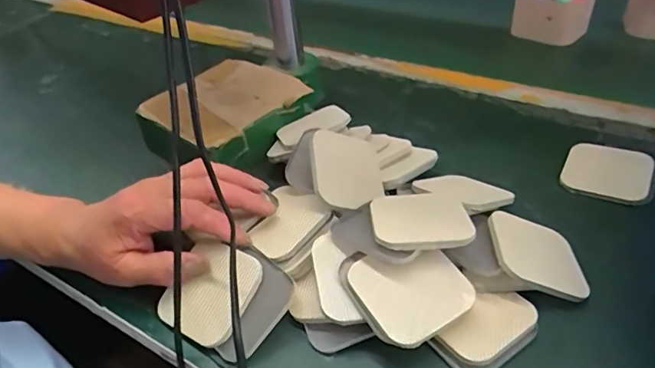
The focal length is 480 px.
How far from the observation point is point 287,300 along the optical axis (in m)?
0.325

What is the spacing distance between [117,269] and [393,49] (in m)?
0.547

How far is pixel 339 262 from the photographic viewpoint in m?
0.319

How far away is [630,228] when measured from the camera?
1.196 ft

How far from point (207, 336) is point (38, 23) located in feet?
3.238

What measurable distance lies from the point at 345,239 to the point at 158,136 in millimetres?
246

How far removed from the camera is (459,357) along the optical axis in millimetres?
287

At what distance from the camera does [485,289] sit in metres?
0.319

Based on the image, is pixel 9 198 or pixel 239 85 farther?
pixel 239 85

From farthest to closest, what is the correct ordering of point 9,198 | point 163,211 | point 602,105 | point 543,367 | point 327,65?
point 327,65, point 602,105, point 9,198, point 163,211, point 543,367

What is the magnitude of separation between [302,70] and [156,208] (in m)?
0.271

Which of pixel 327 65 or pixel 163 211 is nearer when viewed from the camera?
pixel 163 211

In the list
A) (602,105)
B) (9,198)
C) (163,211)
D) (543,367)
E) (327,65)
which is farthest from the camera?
(327,65)

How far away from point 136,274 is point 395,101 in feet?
1.093

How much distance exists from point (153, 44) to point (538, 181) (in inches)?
23.96

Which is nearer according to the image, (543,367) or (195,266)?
(543,367)

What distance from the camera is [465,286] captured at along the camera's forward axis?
30.2 cm

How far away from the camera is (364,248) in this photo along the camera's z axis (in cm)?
31.5

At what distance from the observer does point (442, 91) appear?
21.69 inches

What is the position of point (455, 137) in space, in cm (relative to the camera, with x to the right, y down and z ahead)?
(12.7, -4.6, 47.4)

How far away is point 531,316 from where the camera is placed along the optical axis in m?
0.305

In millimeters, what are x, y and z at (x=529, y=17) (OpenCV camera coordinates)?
(273, -225, 649)

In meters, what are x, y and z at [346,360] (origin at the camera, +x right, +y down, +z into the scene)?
(0.012, 0.111, 0.301)
